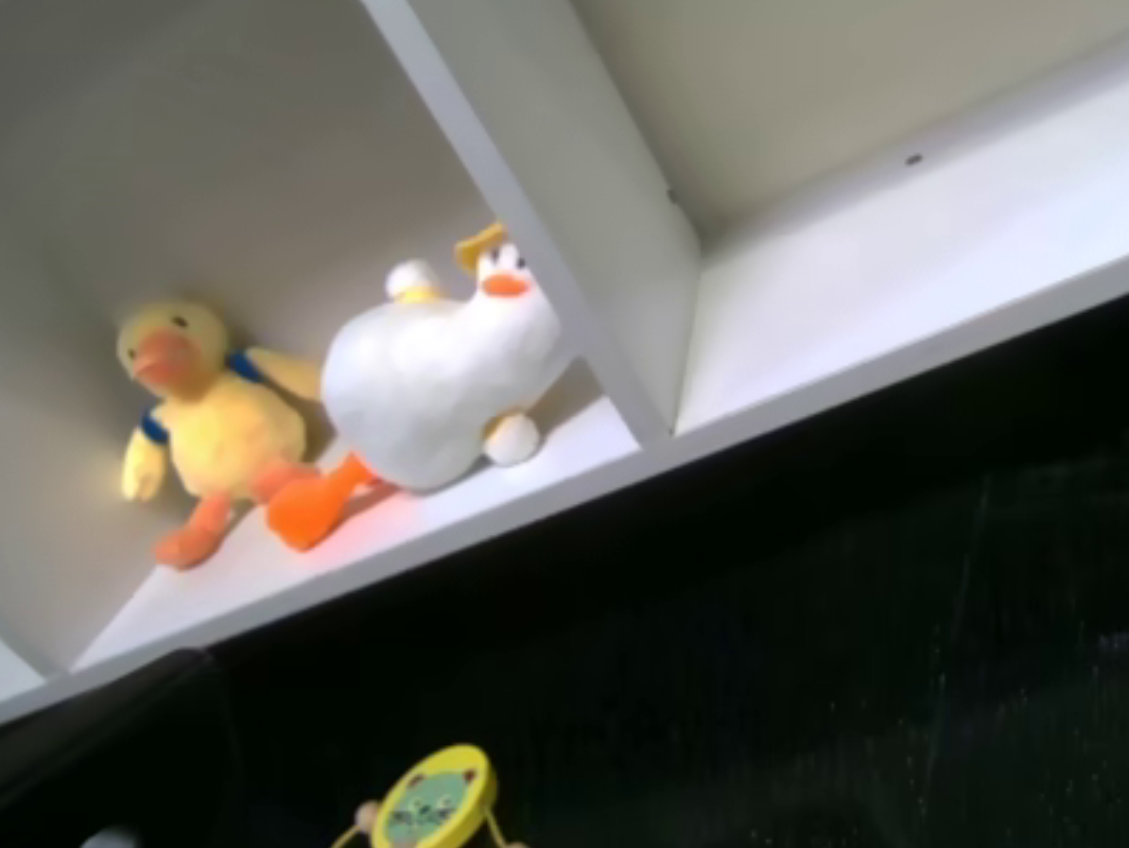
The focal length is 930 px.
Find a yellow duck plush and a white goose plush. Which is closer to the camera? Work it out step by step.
Yellow duck plush: at (219, 426), depth ≈ 47.2 cm
White goose plush: at (441, 367), depth ≈ 35.1 cm
Comparison: 35.1 < 47.2
Closer: white goose plush
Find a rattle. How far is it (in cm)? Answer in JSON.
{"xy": [435, 809], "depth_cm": 35.1}
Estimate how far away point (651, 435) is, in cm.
32.6
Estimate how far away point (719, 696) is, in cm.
33.9
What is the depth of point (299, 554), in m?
0.404
